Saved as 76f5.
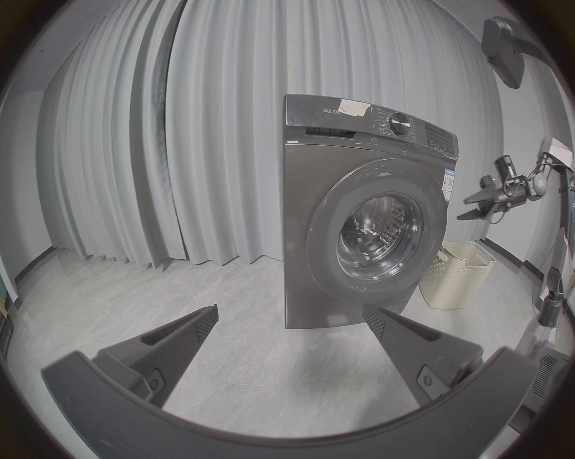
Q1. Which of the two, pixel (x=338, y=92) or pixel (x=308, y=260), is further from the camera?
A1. Pixel (x=338, y=92)

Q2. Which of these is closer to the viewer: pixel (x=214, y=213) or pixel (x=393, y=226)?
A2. Pixel (x=393, y=226)

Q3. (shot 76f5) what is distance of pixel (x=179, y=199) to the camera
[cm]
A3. 84.2 cm

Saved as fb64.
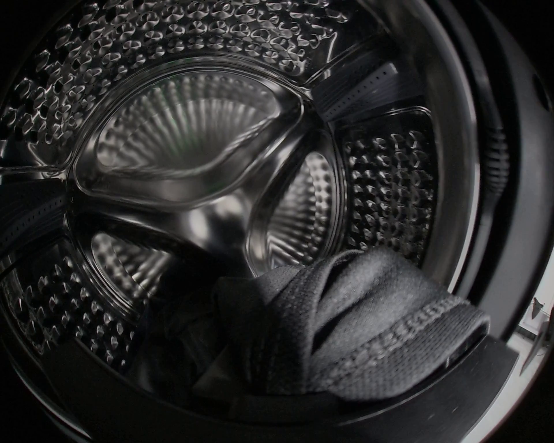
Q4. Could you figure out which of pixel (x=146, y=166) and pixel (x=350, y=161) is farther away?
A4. Pixel (x=350, y=161)

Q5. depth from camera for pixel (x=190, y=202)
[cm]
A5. 17.6 cm

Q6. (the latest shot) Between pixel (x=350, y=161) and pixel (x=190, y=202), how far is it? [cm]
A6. 28.0 cm

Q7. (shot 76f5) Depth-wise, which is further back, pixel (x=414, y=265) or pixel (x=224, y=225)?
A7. Pixel (x=224, y=225)

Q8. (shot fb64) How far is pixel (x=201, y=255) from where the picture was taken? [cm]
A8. 19.3 cm

